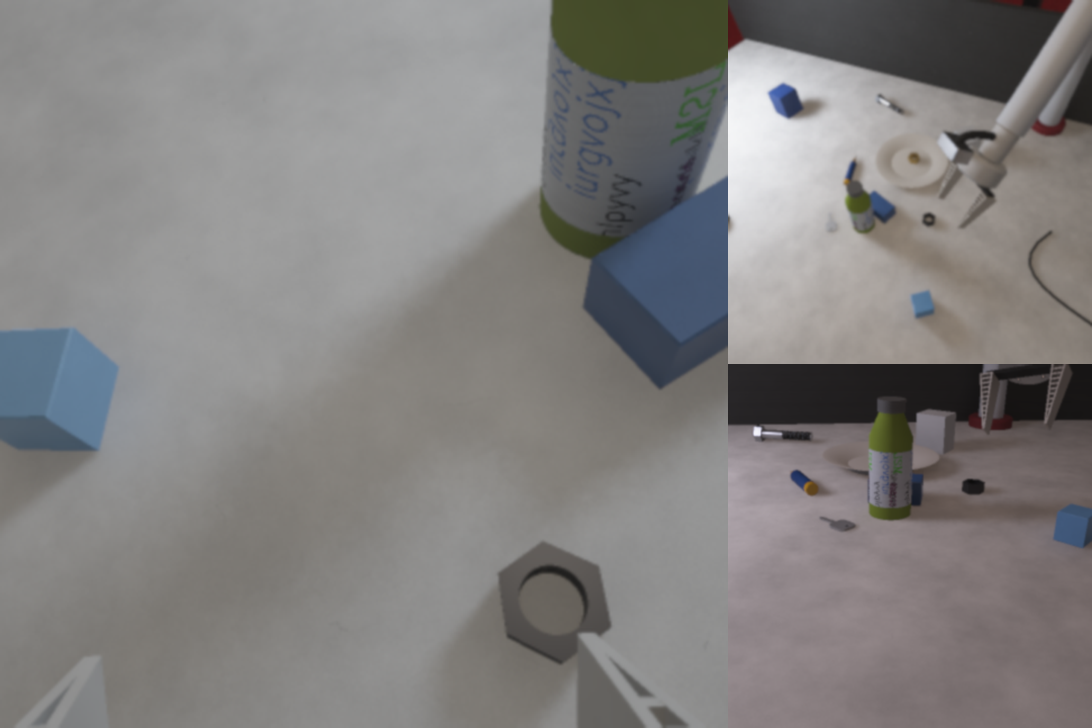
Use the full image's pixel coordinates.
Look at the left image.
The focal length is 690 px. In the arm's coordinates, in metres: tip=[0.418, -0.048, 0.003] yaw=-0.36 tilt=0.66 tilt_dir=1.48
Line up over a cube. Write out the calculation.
Cube: at (42, 390)
Where the gripper would land if lowered straight down: (407, 697)
Gap right in the picture ≈ -0.103 m
Gap up in the picture ≈ 0.092 m
Picture right, in the arm's axes = (cos(yaw), sin(yaw)) = (cos(-0.36), sin(-0.36)) = (0.936, -0.352)
Picture up, in the arm's axes = (-sin(yaw), cos(yaw)) = (0.352, 0.936)
Move = gap right * picture right + gap up * picture up = -0.103 * (0.936, -0.352) + 0.092 * (0.352, 0.936) = (-0.064, 0.122) m
Target = tip + move = (0.418, -0.048) + (-0.064, 0.122) = (0.354, 0.074) m
Distance to move = sqrt((-0.064)^2 + 0.122^2) = 0.138 m
Lined up before moving (within 0.02 m)? 0.138 >= 0.02, so no
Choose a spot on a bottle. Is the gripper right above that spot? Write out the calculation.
Bottle: at (638, 91)
Where the gripper would land if lowered straight down: (407, 697)
Gap right in the picture ≈ 0.080 m
Gap up in the picture ≈ 0.126 m
Picture right, in the arm's axes = (cos(yaw), sin(yaw)) = (cos(-0.36), sin(-0.36)) = (0.936, -0.352)
Picture up, in the arm's axes = (-sin(yaw), cos(yaw)) = (0.352, 0.936)
Move = gap right * picture right + gap up * picture up = 0.080 * (0.936, -0.352) + 0.126 * (0.352, 0.936) = (0.119, 0.090) m
Target = tip + move = (0.418, -0.048) + (0.119, 0.090) = (0.537, 0.042) m
Distance to move = sqrt(0.119^2 + 0.090^2) = 0.149 m
Lined up (within 0.02 m)? 0.149 >= 0.02, so no
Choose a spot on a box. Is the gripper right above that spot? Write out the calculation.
Box: at (715, 268)
Where the gripper would land if lowered straight down: (407, 697)
Gap right in the picture ≈ 0.099 m
Gap up in the picture ≈ 0.100 m
Picture right, in the arm's axes = (cos(yaw), sin(yaw)) = (cos(-0.36), sin(-0.36)) = (0.936, -0.352)
Picture up, in the arm's axes = (-sin(yaw), cos(yaw)) = (0.352, 0.936)
Move = gap right * picture right + gap up * picture up = 0.099 * (0.936, -0.352) + 0.100 * (0.352, 0.936) = (0.128, 0.059) m
Target = tip + move = (0.418, -0.048) + (0.128, 0.059) = (0.546, 0.011) m
Distance to move = sqrt(0.128^2 + 0.059^2) = 0.141 m
Lined up (within 0.02 m)? 0.141 >= 0.02, so no
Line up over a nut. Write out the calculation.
Nut: at (570, 572)
Where the gripper would land if lowered straight down: (407, 697)
Gap right in the picture ≈ 0.048 m
Gap up in the picture ≈ 0.027 m
Picture right, in the arm's axes = (cos(yaw), sin(yaw)) = (cos(-0.36), sin(-0.36)) = (0.936, -0.352)
Picture up, in the arm's axes = (-sin(yaw), cos(yaw)) = (0.352, 0.936)
Move = gap right * picture right + gap up * picture up = 0.048 * (0.936, -0.352) + 0.027 * (0.352, 0.936) = (0.054, 0.008) m
Target = tip + move = (0.418, -0.048) + (0.054, 0.008) = (0.472, -0.040) m
Distance to move = sqrt(0.054^2 + 0.008^2) = 0.055 m
Lined up before moving (within 0.02 m)? 0.055 >= 0.02, so no
